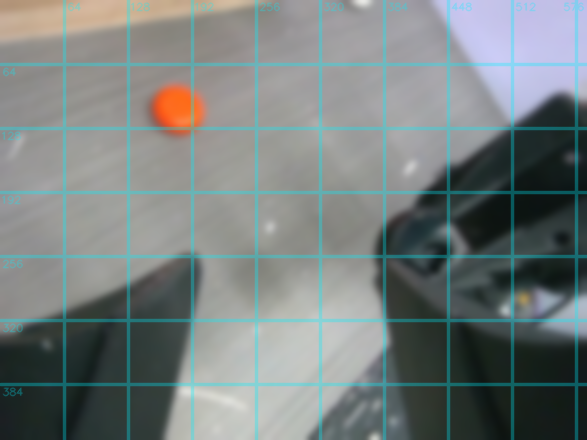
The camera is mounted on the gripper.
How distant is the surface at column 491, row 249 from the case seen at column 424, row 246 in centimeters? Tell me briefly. Straight line: 3.9 cm.
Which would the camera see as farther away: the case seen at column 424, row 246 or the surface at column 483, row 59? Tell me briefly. The surface at column 483, row 59 is further away.
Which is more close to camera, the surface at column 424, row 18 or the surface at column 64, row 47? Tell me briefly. Pretty sure it's the surface at column 64, row 47.
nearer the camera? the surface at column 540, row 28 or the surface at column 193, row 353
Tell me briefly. Should be the surface at column 193, row 353.
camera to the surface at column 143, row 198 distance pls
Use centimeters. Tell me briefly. About 34.1 cm.
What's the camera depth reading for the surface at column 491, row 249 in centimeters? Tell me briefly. That's 18.8 cm.
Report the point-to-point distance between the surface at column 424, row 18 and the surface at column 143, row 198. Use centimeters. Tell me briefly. Approximately 56.1 cm.
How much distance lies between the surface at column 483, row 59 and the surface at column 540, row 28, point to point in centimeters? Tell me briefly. Estimated: 9.1 cm.
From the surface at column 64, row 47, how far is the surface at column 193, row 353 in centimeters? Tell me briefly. They're about 31.7 cm apart.
